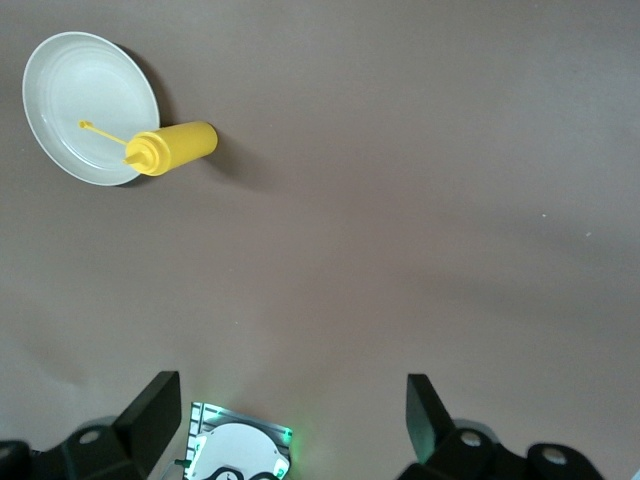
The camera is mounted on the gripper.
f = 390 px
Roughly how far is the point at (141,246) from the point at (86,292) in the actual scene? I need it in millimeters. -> 152
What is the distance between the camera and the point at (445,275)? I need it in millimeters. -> 558
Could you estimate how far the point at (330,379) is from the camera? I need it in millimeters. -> 654
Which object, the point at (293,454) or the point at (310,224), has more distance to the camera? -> point at (293,454)
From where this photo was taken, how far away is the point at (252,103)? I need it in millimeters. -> 508
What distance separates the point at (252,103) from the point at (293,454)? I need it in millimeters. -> 629
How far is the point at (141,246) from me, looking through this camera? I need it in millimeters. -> 615
